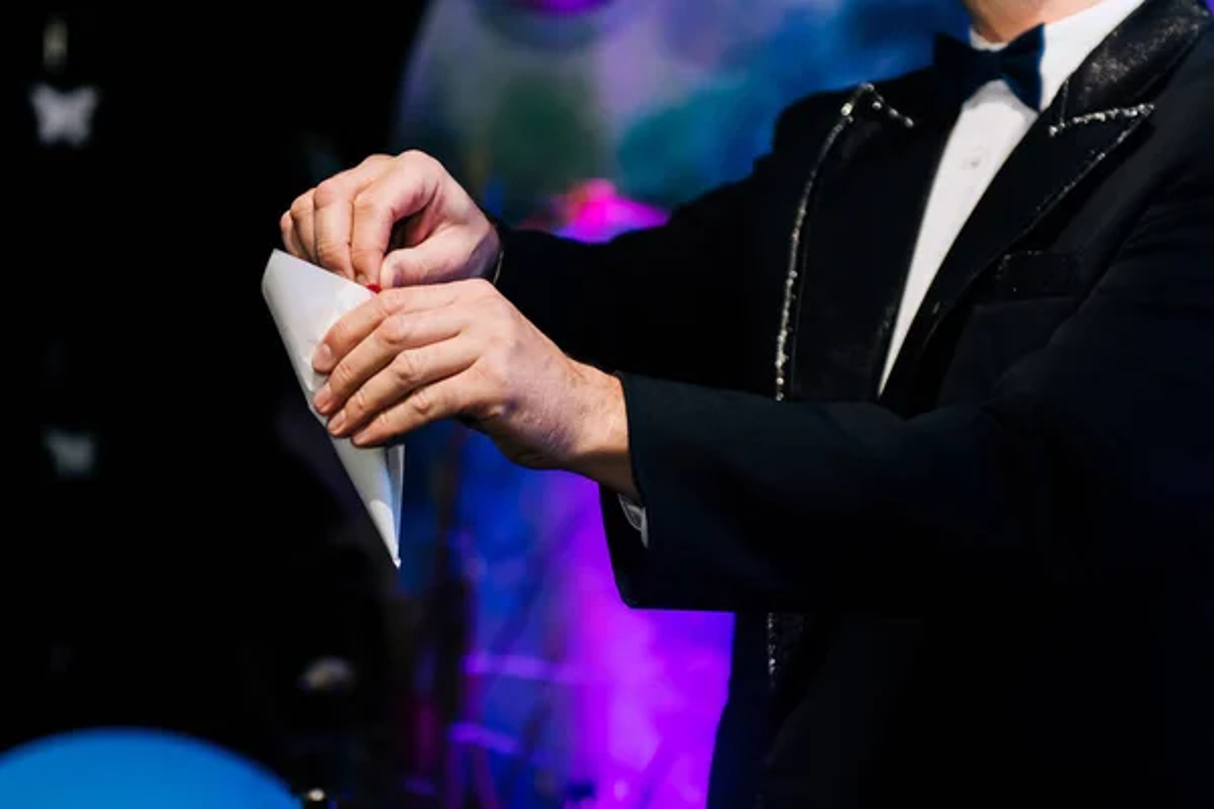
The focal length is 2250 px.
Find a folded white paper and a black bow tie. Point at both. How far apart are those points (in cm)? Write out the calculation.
Folded white paper: pixel (302, 336), depth ≈ 137.8 cm
Black bow tie: pixel (992, 67), depth ≈ 173.0 cm
Offset across the image ≈ 52.9 cm
Depth offset = 173.0 − 137.8 = 35.2 cm
Distance = √(offset across the image² + depth offset²) = √(52.9² + 35.2²) = 63.5 cm
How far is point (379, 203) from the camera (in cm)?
149.1
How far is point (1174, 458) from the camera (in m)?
1.440
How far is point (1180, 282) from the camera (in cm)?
144.1
